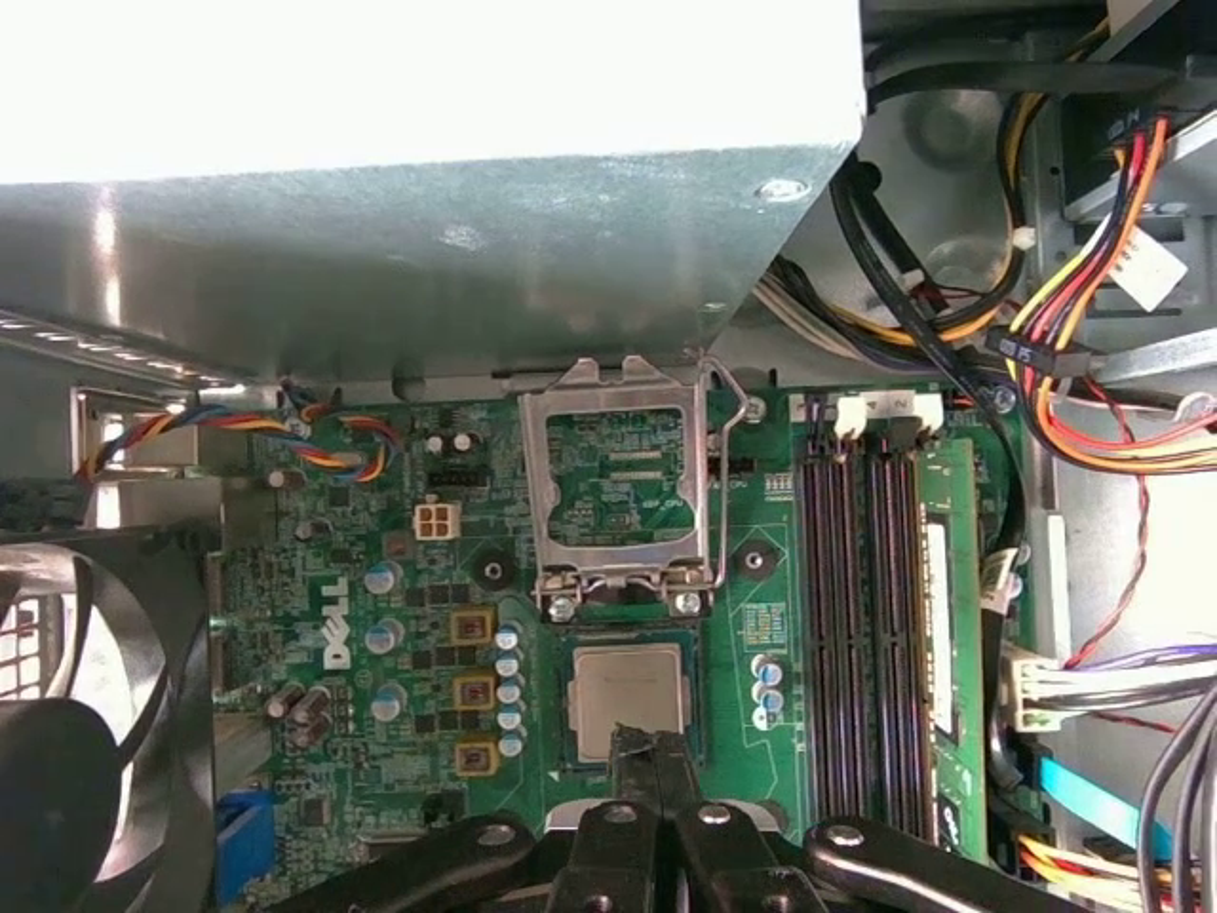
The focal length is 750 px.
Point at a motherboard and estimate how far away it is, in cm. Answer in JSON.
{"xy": [438, 689], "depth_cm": 21.8}
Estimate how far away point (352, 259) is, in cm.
11.2
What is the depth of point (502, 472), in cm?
22.0
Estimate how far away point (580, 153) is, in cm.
7.9
